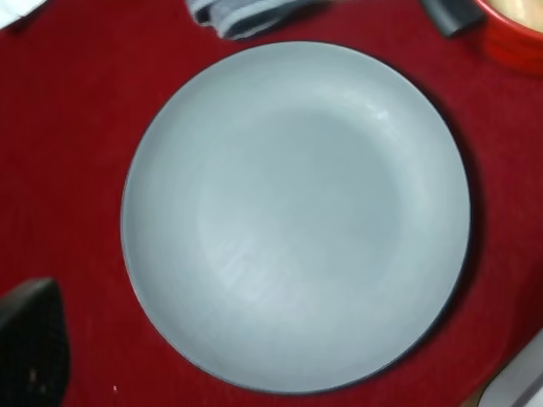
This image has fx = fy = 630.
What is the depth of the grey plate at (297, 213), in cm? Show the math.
True size ≈ 21.8 cm
Edge pixels: (122, 218), (469, 218)
Apparent size = 469 - 122 = 347 px
Depth = focal length · true size / apparent size = 630 · 21.8 / 347 = 39.6 cm
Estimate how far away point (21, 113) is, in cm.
45.9
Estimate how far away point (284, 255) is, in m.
0.407
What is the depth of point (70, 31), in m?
0.467
